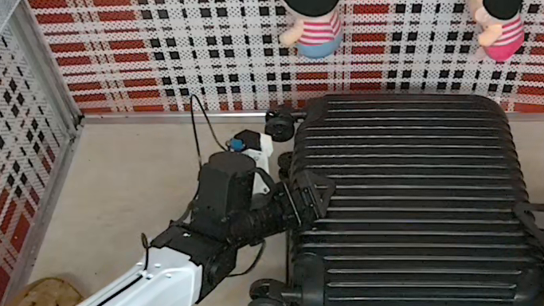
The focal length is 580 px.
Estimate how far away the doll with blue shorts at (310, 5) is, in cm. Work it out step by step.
Edge pixels: (281, 5), (340, 5)
Physical size ≈ 9.8 cm
Size in pixels = 340 - 281 = 59 px
Distance = focal length × physical size / size in pixels = 580 × 9.8 / 59 = 96.3 cm
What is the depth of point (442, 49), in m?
1.182
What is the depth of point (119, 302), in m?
0.529
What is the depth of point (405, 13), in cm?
110.8
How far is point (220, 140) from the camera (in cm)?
77.2
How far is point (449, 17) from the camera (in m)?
1.112
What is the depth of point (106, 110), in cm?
127.7
